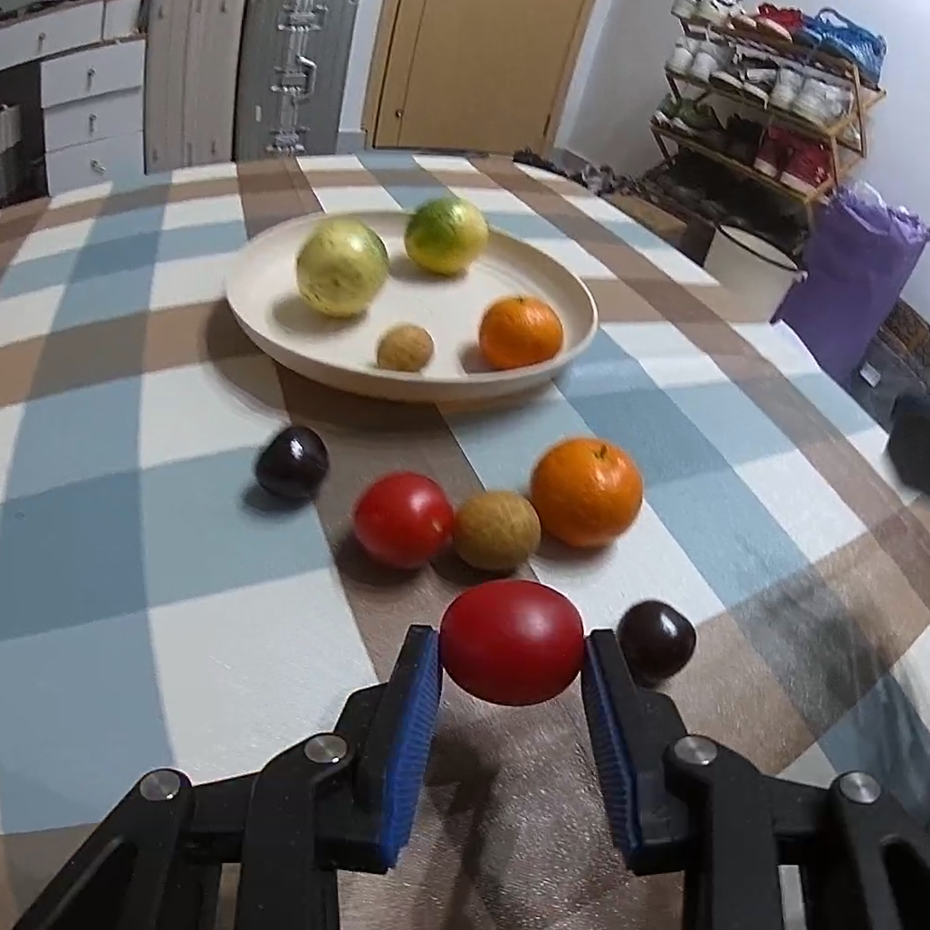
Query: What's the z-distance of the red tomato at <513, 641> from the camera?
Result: roughly 4.4 inches
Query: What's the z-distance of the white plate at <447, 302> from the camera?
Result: roughly 12.0 inches
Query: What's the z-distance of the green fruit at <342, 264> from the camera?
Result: roughly 9.3 inches
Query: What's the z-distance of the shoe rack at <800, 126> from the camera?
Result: roughly 44.3 inches
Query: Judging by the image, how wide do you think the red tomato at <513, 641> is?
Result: roughly 1.2 inches
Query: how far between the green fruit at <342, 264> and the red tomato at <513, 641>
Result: roughly 8.0 inches
